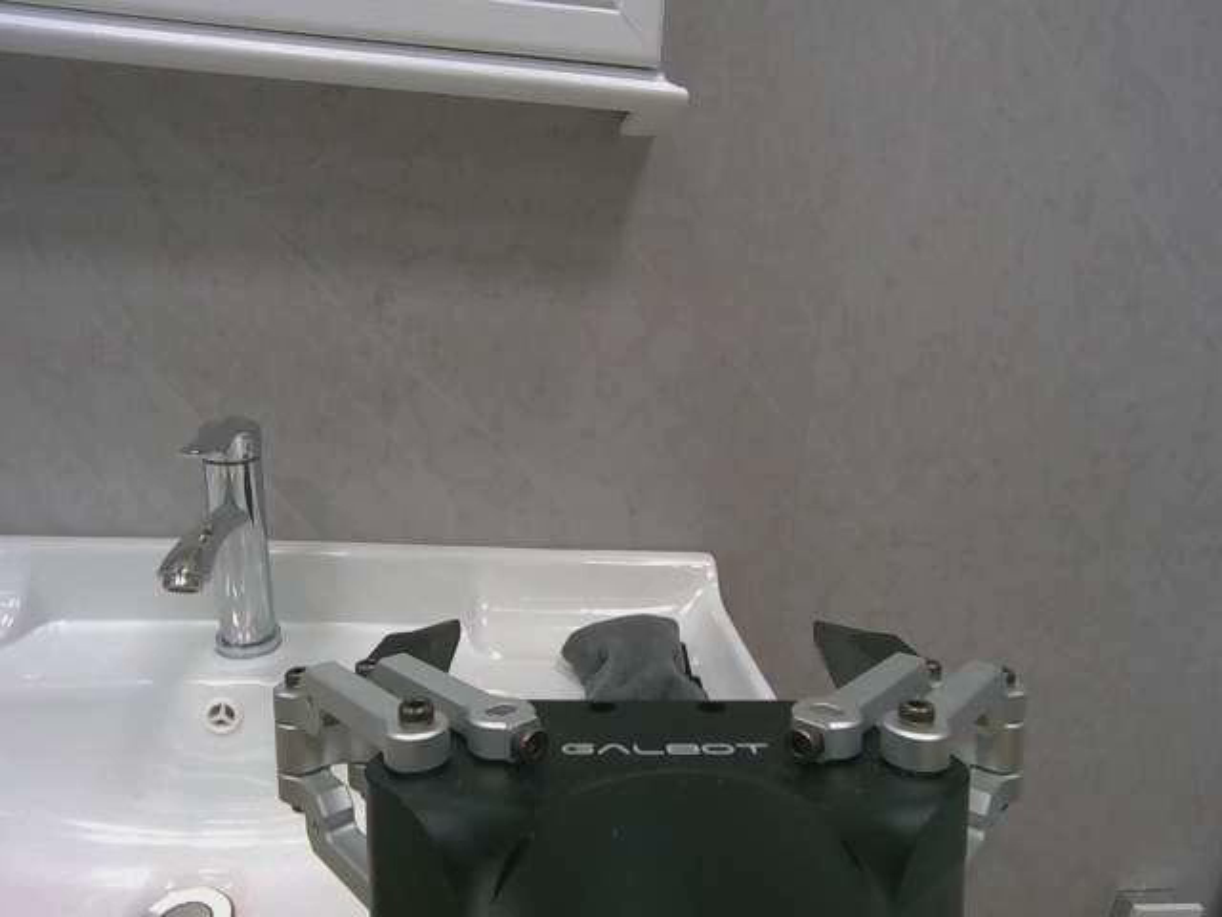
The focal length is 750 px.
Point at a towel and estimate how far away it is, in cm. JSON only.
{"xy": [621, 665], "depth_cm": 55.2}
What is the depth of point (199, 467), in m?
0.643
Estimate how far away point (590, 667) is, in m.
0.577
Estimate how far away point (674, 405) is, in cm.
67.6
